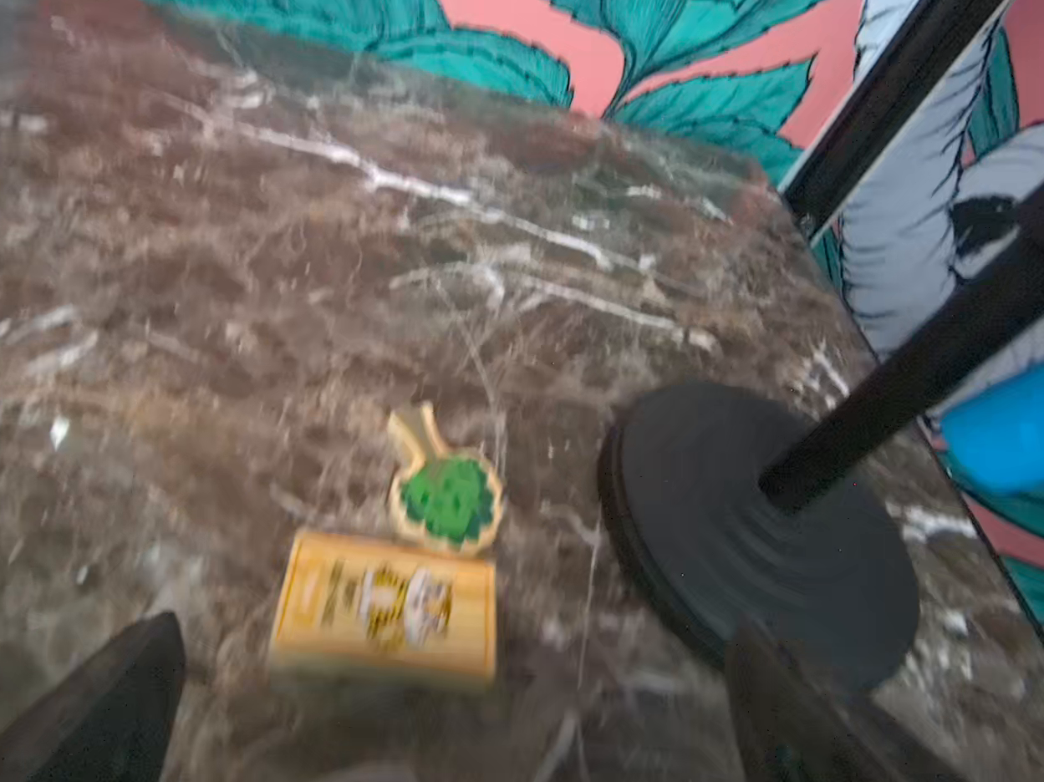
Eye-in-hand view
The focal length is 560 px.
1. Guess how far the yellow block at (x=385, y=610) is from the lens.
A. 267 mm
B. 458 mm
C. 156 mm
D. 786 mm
C. 156 mm
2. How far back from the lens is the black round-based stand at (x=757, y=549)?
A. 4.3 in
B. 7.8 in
B. 7.8 in
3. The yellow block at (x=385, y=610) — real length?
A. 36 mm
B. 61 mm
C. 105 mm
B. 61 mm
